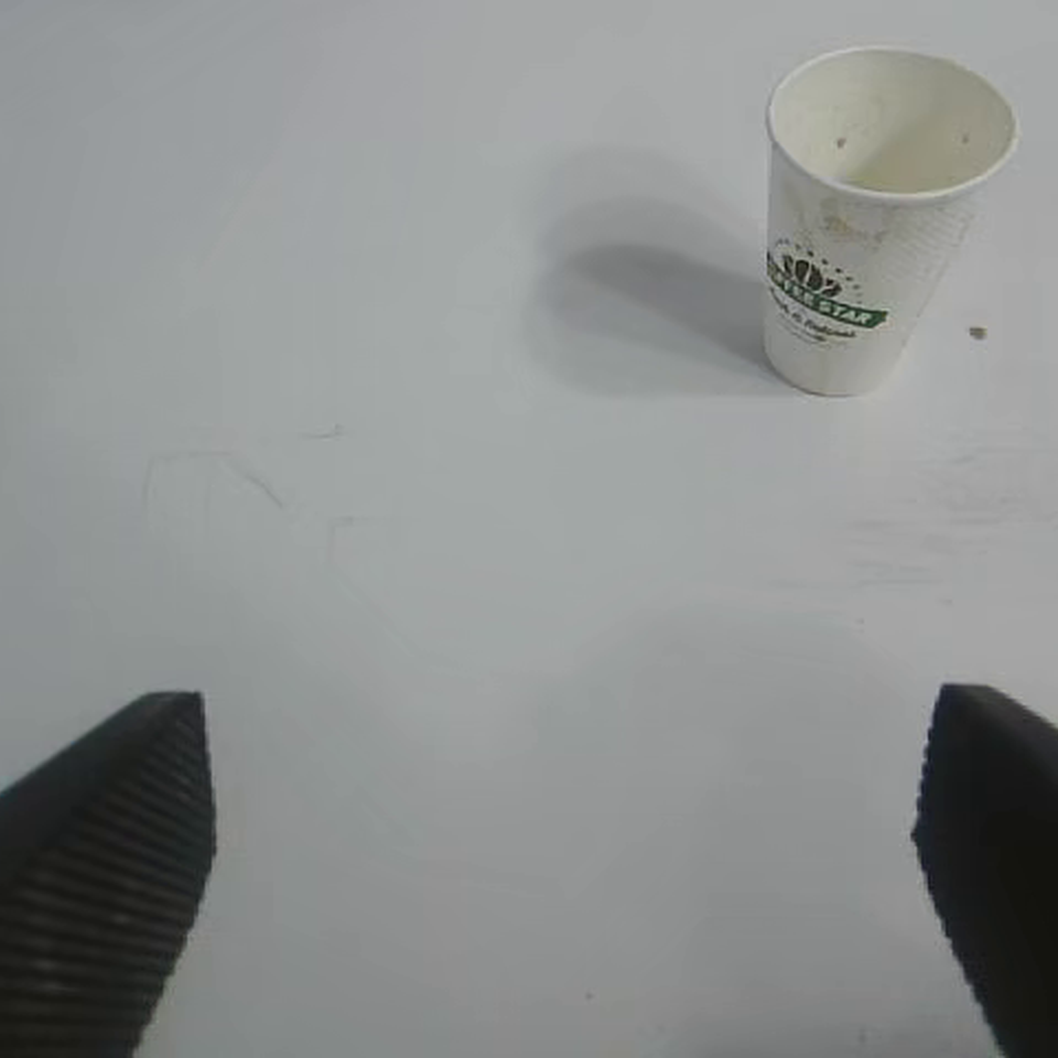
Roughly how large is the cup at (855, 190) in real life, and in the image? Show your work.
Real span ≈ 12.7 cm
Edges: (767, 349), (929, 58)
Span in pixels = √((929 − 767)² + (349 − 58)²) = 333 px
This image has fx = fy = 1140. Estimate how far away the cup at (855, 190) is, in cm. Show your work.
Distance from the camera = focal length × real span ÷ span in pixels = 1140 × 12.7 ÷ 333 = 43.5 cm
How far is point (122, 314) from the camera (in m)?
0.519
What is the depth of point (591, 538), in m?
0.446
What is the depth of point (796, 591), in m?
0.430
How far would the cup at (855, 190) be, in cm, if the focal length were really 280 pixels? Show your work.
Distance from the camera = focal length × real span ÷ span in pixels = 280 × 12.7 ÷ 333 = 10.7 cm
